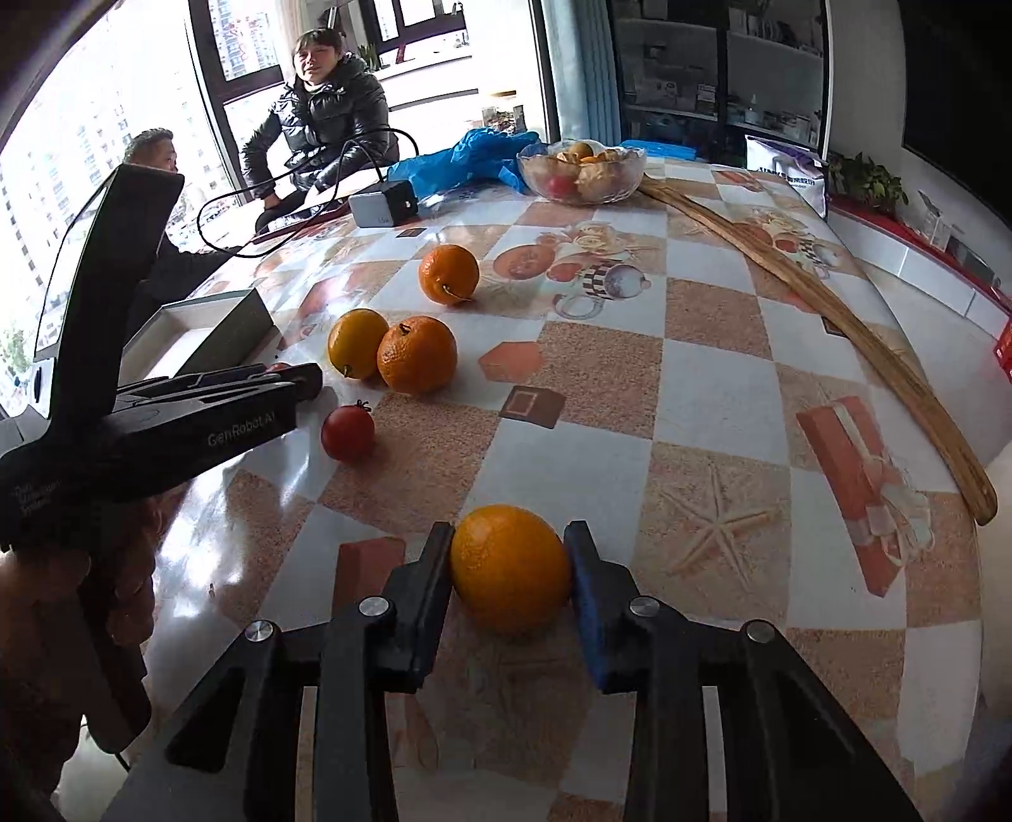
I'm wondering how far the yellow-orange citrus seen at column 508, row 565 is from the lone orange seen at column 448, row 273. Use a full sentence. Between the lone orange and the yellow-orange citrus, the distance is 0.166 m.
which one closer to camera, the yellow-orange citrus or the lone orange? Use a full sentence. Between the yellow-orange citrus and the lone orange, the one that comes first in depth is the yellow-orange citrus.
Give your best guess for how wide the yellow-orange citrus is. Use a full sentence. The yellow-orange citrus is roughly 0.031 m across.
